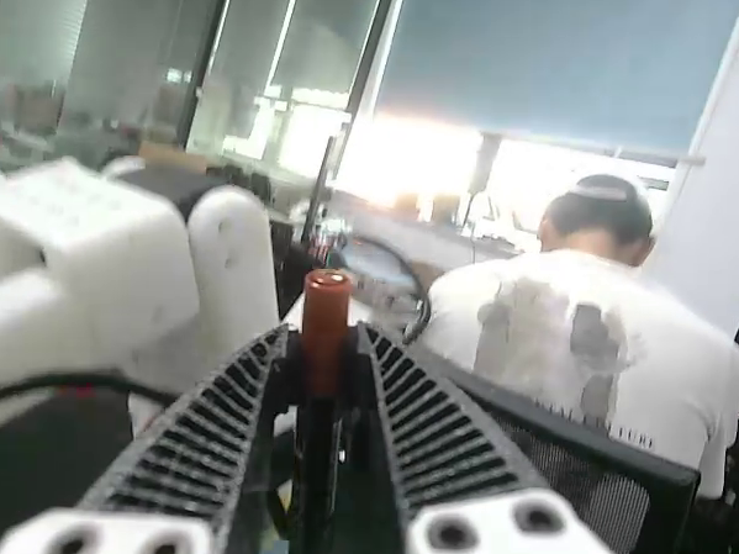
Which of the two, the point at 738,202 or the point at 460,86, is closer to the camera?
the point at 738,202

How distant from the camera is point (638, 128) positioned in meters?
2.323

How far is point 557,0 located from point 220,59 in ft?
5.729

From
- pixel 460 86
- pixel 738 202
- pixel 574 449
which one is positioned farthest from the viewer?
pixel 460 86

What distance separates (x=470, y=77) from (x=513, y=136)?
0.431 meters

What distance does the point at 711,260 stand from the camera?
6.981ft

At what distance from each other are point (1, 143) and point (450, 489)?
296.3cm

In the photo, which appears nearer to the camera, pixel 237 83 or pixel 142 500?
pixel 142 500

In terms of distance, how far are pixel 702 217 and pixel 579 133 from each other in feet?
2.046

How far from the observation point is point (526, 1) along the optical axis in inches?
105.63

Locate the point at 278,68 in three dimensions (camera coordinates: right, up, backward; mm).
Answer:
(-538, 1229, -3281)

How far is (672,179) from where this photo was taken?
87.64 inches

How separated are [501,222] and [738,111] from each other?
1007 millimetres

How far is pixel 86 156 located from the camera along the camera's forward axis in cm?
271.6

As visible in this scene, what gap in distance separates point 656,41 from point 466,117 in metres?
0.887

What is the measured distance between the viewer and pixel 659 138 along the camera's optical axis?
7.450 ft

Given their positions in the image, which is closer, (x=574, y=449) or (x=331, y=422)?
(x=331, y=422)

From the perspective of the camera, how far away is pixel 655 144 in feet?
7.467

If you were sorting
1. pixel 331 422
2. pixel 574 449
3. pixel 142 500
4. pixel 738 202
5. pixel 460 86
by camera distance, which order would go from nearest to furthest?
pixel 142 500, pixel 331 422, pixel 574 449, pixel 738 202, pixel 460 86

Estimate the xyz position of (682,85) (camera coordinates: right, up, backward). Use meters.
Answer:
(1.239, 0.757, -2.219)

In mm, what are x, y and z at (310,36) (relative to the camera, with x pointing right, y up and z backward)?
(-351, 1428, -3304)

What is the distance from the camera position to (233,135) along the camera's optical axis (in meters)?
3.191

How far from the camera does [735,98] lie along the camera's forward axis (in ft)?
6.852
